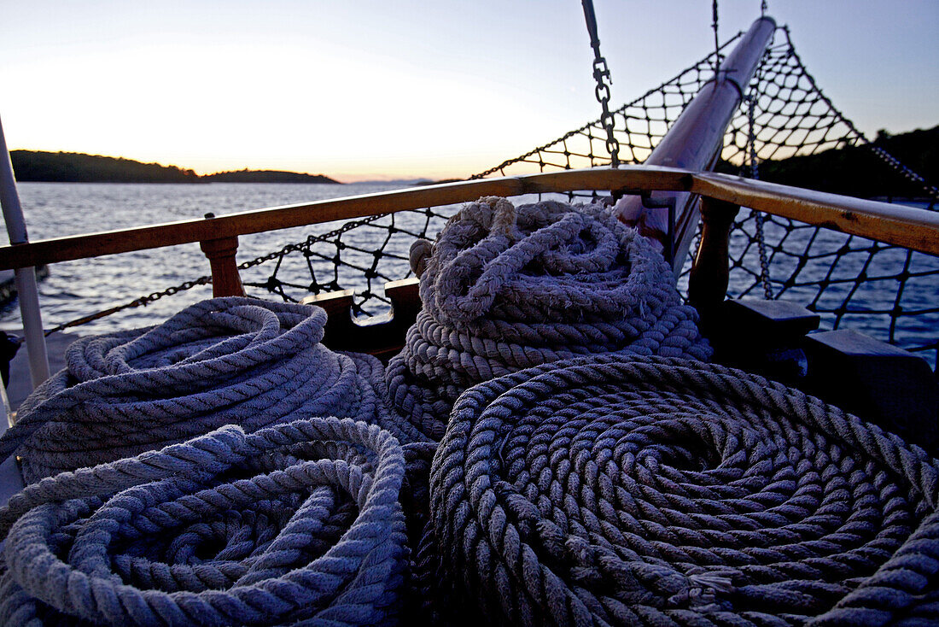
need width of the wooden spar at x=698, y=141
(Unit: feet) 0.8 ft
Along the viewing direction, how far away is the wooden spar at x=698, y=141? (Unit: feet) 9.8 ft
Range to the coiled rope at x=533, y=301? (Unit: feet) 4.4 ft
